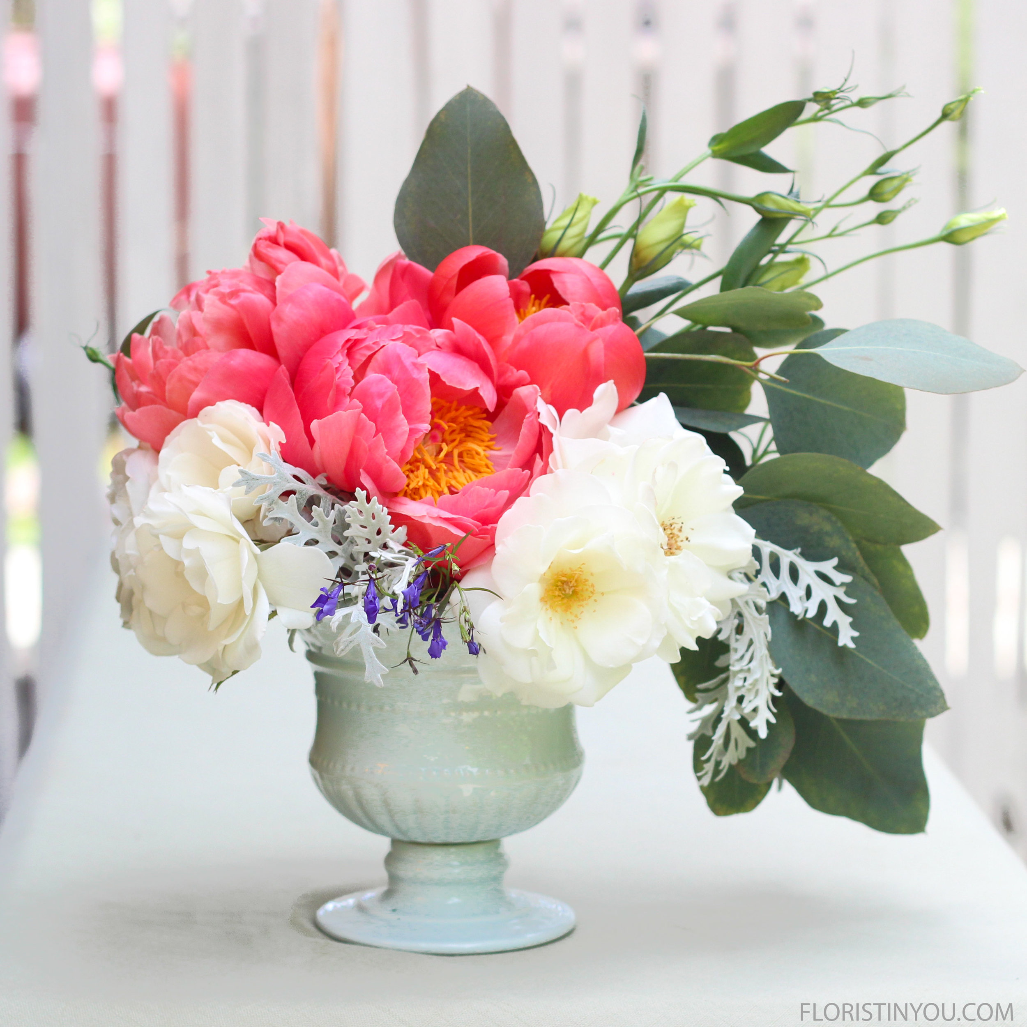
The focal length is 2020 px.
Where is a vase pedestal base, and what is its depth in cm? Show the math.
Location: (446, 905)
Edge pixels: (325, 905), (573, 911)
Apparent size = sqrt((573 - 325)^2 + (911 - 905)^2) = 248 px
Real size ≈ 10.1 cm
Distance = focal length * real size / apparent size = 2020 * 10.1 / 248 = 82.3 cm
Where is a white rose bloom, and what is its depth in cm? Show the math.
Location: (569, 594)
Edge pixels: (538, 705), (600, 481)
Apparent size = sqrt((600 - 538)^2 + (705 - 481)^2) = 232 px
Real size ≈ 8.2 cm
Distance = focal length * real size / apparent size = 2020 * 8.2 / 232 = 71.4 cm
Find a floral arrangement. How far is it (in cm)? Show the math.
Location: (562, 460)
Edge pixels: (87, 352), (936, 525)
Apparent size = sqrt((936 - 87)^2 + (525 - 352)^2) = 866 px
Real size ≈ 32.6 cm
Distance = focal length * real size / apparent size = 2020 * 32.6 / 866 = 76.0 cm
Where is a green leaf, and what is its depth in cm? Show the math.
Location: (838, 496)
Edge pixels: (754, 467), (939, 529)
Apparent size = sqrt((939 - 754)^2 + (529 - 467)^2) = 195 px
Real size ≈ 7.7 cm
Distance = focal length * real size / apparent size = 2020 * 7.7 / 195 = 79.8 cm
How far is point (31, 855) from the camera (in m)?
0.936
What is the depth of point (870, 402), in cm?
82.5
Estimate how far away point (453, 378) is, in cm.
73.0
